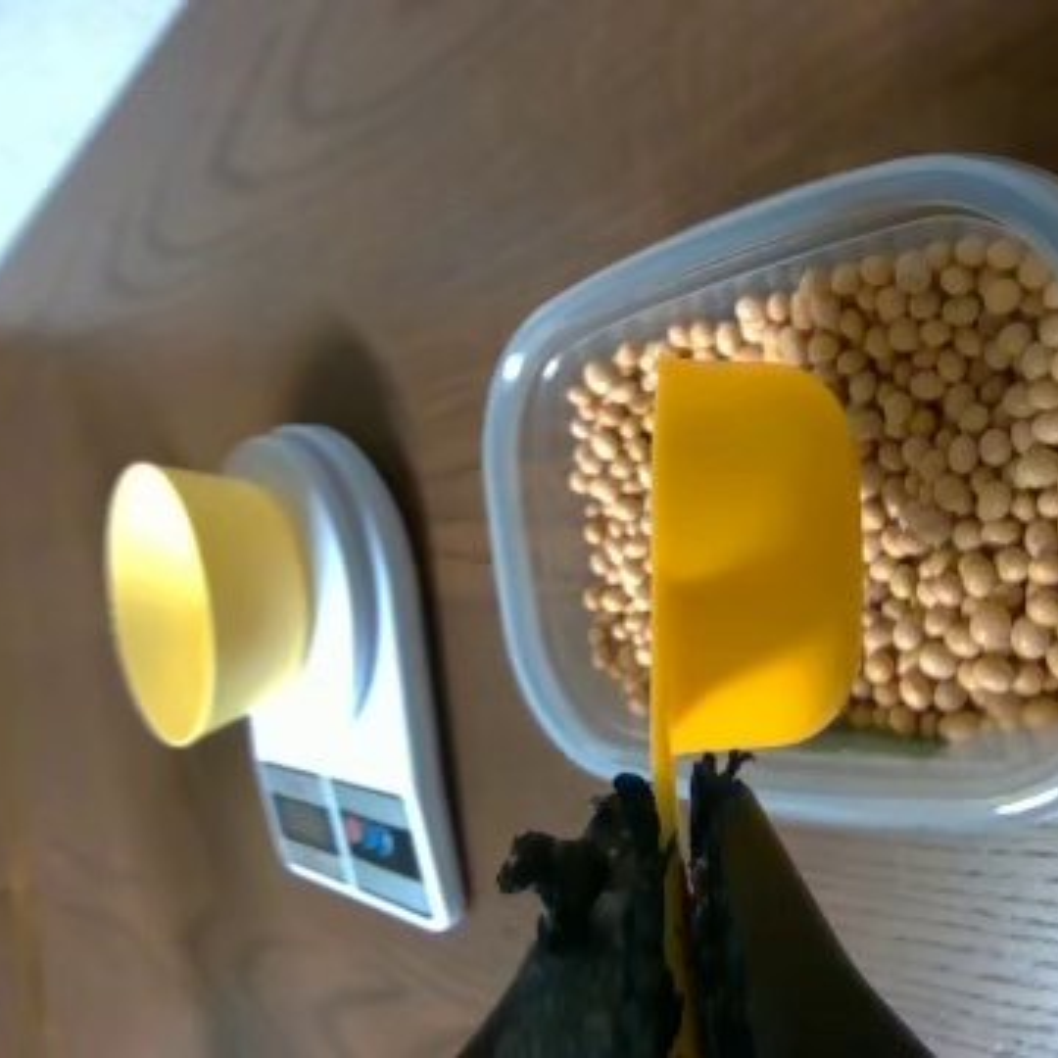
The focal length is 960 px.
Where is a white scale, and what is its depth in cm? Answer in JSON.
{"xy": [360, 824], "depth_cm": 42.7}
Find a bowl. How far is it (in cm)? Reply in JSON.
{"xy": [856, 780], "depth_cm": 18.4}
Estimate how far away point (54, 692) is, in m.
0.85
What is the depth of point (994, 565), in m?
0.17
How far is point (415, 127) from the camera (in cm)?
38.1
